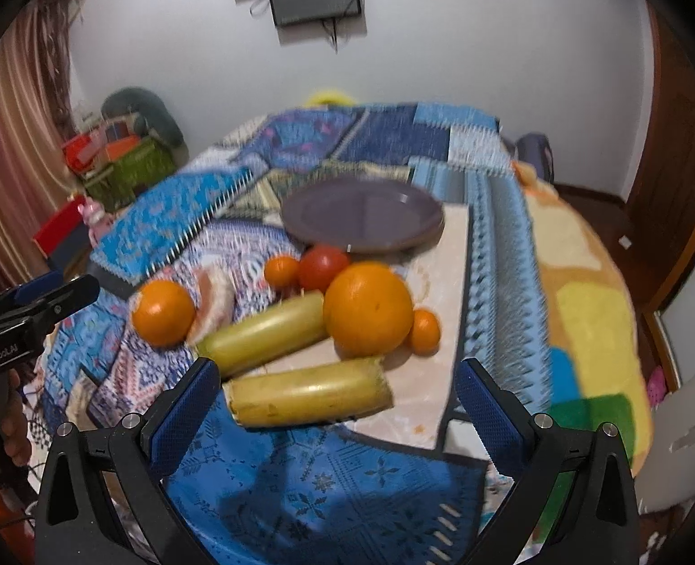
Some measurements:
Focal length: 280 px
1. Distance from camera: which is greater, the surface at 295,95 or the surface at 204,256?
the surface at 295,95
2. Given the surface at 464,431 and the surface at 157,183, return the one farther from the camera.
the surface at 157,183
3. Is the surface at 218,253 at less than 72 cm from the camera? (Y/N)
Y
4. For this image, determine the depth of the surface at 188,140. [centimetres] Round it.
130 cm
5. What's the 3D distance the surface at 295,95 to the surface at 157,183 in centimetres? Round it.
92 cm
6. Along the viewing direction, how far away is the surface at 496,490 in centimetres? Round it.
12 cm
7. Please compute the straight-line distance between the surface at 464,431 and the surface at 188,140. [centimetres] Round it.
180 cm
